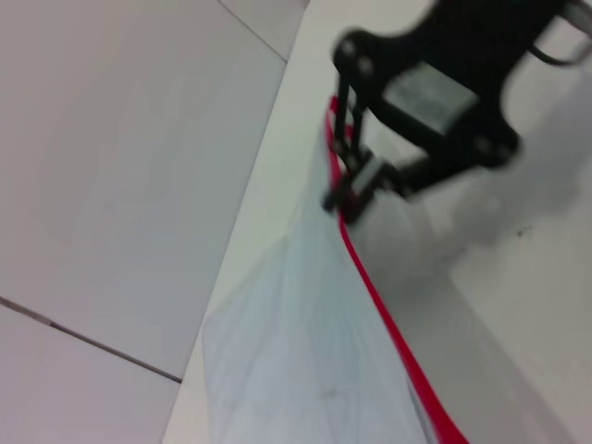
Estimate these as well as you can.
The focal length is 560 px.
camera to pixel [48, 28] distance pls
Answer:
36.7 cm
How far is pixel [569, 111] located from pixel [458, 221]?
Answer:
7.0 cm
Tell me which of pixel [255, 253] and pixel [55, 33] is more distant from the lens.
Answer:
Pixel [255, 253]
